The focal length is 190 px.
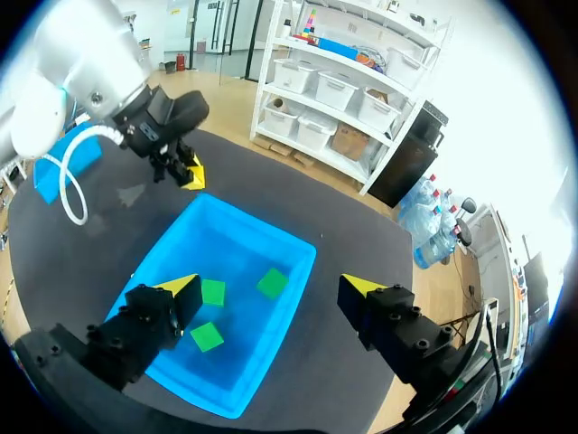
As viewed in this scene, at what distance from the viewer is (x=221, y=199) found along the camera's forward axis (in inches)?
13.14

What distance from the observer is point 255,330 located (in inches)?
8.39

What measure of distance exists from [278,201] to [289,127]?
4.140ft

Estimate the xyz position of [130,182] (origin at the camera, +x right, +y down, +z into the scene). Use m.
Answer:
(-0.308, -0.060, 0.311)

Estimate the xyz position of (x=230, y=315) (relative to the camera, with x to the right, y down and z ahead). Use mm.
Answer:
(-61, 137, 220)

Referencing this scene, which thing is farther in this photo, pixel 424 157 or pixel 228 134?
pixel 228 134

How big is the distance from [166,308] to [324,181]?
1541 millimetres

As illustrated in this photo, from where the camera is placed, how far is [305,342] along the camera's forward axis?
0.220 m

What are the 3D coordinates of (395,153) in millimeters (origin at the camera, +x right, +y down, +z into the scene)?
(877, -429, 1182)

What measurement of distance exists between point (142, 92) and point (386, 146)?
65.07 inches

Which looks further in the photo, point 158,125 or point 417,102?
point 417,102

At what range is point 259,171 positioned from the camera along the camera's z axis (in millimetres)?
395

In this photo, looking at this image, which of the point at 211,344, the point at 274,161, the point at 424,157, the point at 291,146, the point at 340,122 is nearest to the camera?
the point at 211,344

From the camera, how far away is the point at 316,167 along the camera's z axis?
5.207 ft

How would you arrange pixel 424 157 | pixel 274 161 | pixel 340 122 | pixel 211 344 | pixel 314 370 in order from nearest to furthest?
pixel 211 344 → pixel 314 370 → pixel 274 161 → pixel 424 157 → pixel 340 122

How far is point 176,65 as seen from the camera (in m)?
2.671

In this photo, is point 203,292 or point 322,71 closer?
point 203,292

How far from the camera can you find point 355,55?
84.5 centimetres

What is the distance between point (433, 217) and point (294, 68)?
1.396 m

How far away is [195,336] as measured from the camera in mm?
167

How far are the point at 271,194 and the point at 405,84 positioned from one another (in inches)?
47.49

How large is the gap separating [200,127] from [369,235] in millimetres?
1848

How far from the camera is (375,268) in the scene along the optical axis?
309 millimetres
